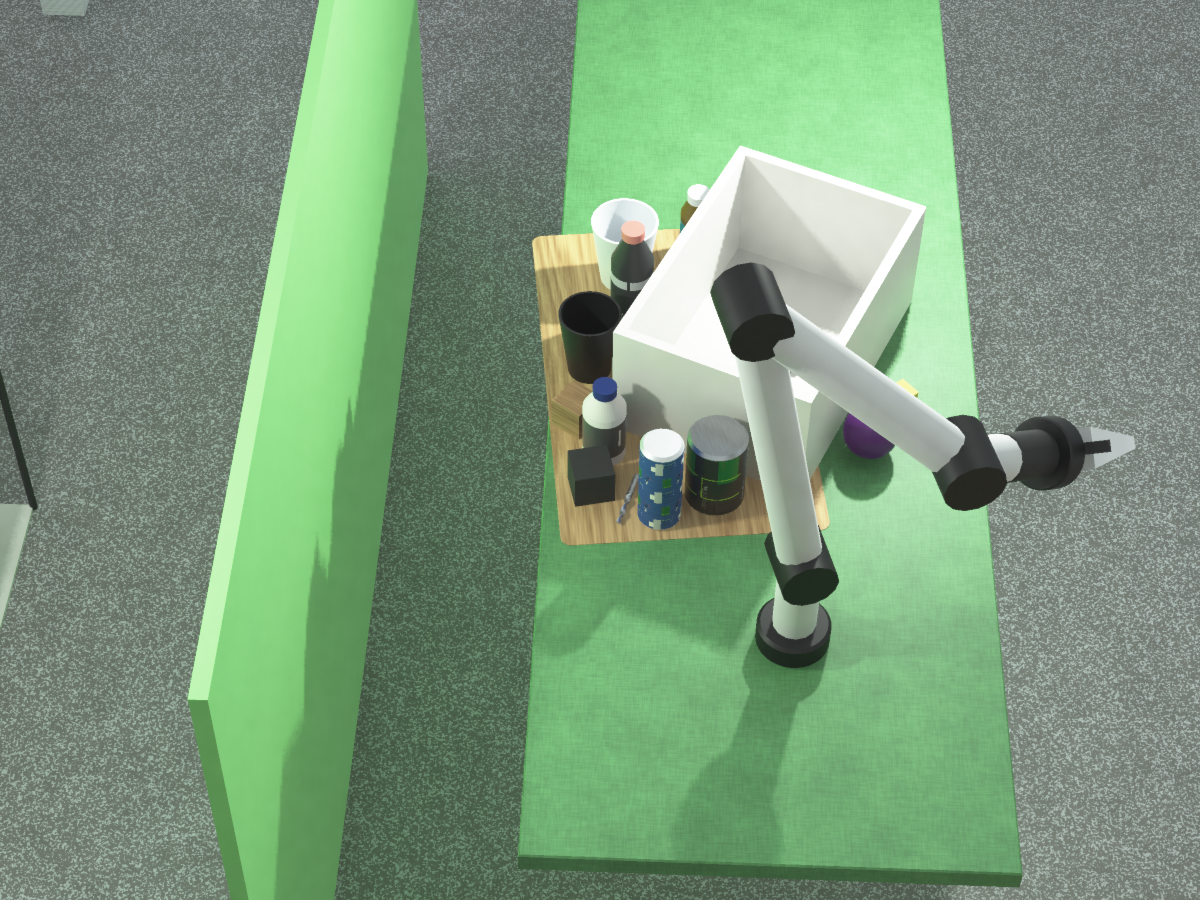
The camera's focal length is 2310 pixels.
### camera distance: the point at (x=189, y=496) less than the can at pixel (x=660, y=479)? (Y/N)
N

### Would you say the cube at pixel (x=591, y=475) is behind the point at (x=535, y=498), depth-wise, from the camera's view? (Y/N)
N

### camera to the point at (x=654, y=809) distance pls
8.4 ft

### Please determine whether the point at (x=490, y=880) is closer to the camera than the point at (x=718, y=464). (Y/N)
N

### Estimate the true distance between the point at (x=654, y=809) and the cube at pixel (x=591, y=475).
1.5 ft

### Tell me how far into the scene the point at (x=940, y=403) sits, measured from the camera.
9.7 ft

